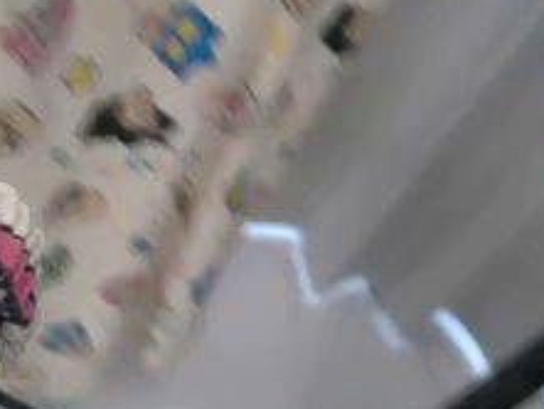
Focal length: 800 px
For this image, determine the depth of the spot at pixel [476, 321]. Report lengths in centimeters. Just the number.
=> 142.8
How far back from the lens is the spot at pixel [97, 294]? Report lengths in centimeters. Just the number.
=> 64.5
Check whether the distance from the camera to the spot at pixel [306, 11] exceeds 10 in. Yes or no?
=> Yes.
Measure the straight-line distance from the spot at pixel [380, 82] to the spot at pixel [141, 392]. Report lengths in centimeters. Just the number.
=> 57.2
